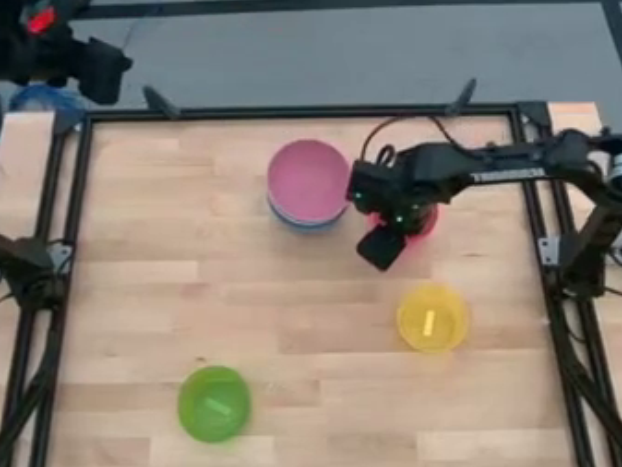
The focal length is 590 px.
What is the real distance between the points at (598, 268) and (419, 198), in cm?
32.1
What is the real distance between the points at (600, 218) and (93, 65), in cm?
65.9
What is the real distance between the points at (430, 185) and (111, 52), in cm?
43.5
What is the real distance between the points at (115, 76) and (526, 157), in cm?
49.0
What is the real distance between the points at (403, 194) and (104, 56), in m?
0.43
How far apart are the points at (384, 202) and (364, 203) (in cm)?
6.3
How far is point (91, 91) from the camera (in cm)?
61.3
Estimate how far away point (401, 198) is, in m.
0.82
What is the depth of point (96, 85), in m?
0.61
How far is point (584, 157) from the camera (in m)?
0.69
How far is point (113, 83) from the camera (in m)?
0.61
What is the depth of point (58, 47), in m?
0.62
